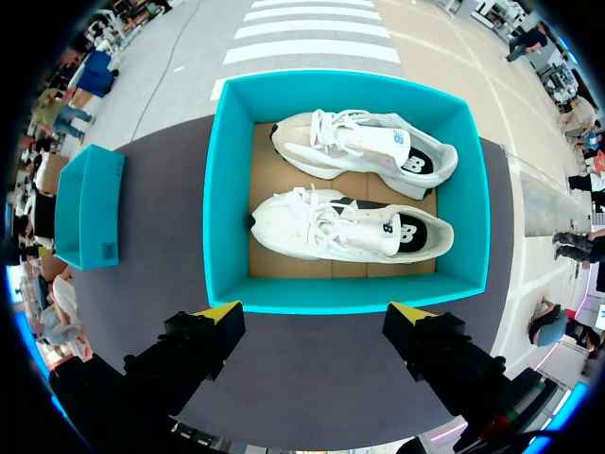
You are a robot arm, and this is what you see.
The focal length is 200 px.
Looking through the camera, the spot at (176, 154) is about 0.332 m away.
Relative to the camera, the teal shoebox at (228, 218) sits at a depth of 0.249 m.
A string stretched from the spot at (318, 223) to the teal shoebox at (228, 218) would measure 0.120 m.
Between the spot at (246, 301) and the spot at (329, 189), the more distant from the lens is the spot at (329, 189).
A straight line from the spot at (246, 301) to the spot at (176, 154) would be 0.356 m long.
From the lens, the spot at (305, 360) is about 0.342 m away.
